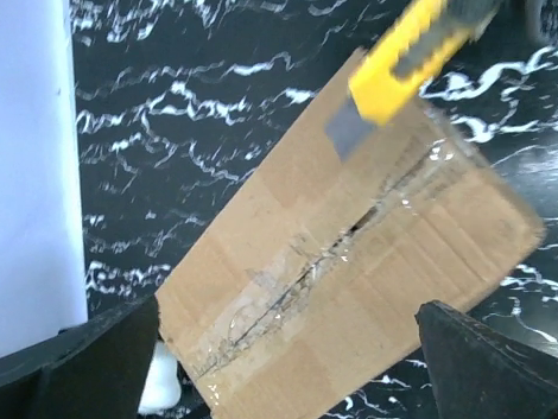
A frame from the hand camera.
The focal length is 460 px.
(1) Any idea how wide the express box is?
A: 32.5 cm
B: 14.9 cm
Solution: B
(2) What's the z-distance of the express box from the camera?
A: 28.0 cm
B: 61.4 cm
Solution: A
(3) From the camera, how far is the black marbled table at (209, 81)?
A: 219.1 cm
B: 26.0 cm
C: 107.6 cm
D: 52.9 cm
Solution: D
